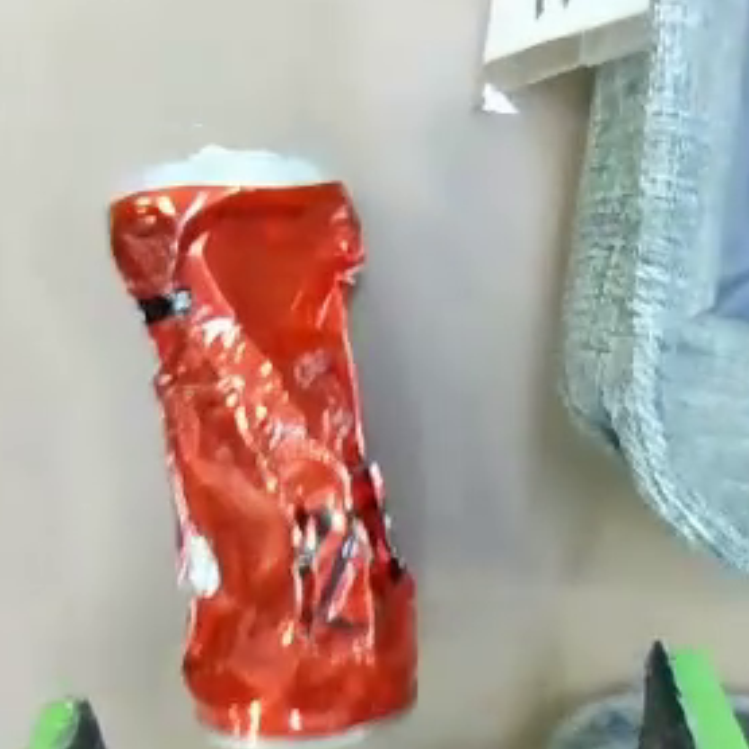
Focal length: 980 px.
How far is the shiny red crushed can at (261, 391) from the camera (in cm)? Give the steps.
Real span ≈ 12.4 cm
Edge pixels: (221, 153), (321, 745)
Apparent span = sqrt((321 - 221)^2 + (745 - 153)^2) = 600 px
Distance from the camera = focal length * real span / apparent span = 980 * 12.4 / 600 = 20.3 cm
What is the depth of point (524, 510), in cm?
24.1
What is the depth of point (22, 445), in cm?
24.8
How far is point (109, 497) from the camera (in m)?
0.248
